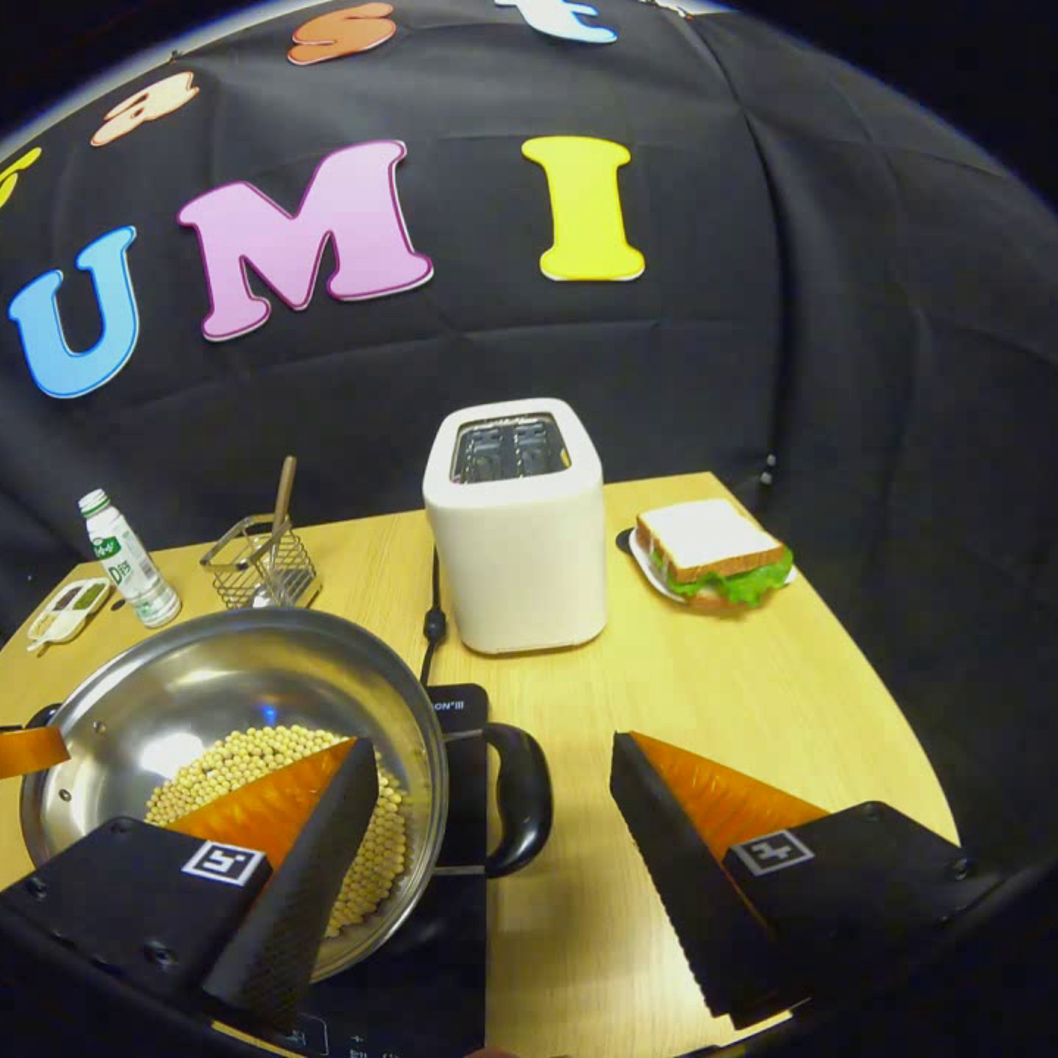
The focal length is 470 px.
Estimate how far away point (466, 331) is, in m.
0.612
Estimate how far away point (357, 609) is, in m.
0.461
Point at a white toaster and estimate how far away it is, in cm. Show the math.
Position in the image: (515, 468)
Endpoints: (433, 534), (604, 517)
Apparent size = sqrt((604 - 433)^2 + (534 - 517)^2) = 172 px
Real size: about 11.0 cm
Distance = focal length * real size / apparent size = 470 * 11.0 / 172 = 30.1 cm
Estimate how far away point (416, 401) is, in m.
0.667
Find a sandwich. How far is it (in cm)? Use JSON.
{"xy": [716, 556], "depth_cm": 33.8}
